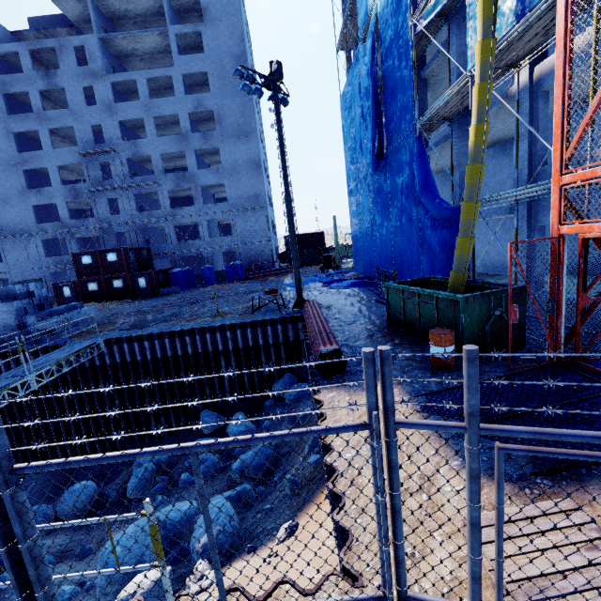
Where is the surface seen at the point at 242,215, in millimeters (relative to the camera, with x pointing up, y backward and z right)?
(10358, -36625, -7039)

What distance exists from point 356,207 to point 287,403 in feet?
61.9

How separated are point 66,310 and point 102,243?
23671 millimetres

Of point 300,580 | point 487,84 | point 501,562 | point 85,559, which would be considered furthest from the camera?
point 85,559

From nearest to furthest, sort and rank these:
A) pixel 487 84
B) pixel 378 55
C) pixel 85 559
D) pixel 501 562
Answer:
pixel 501 562
pixel 487 84
pixel 85 559
pixel 378 55

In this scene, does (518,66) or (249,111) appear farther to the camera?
(249,111)

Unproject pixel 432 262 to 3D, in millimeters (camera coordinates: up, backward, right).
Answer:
(1669, -13188, 5790)

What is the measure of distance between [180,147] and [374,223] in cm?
2652

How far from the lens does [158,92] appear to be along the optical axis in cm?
3775

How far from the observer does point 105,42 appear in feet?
111

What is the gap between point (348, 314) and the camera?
45.1ft

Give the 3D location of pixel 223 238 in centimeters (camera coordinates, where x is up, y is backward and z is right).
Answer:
(758, -3703, -955)

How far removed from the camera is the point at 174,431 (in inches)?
608

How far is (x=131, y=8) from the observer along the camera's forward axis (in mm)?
34594

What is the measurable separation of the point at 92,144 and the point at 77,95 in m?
5.20

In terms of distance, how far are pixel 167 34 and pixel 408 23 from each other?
3368 centimetres

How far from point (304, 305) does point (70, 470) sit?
47.6 ft

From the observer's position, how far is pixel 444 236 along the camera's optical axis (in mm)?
11680

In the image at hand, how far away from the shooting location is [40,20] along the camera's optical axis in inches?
1542

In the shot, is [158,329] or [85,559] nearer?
[85,559]

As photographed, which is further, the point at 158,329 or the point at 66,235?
the point at 66,235

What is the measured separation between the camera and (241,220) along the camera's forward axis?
120 ft

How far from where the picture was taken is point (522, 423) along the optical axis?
4.78 m
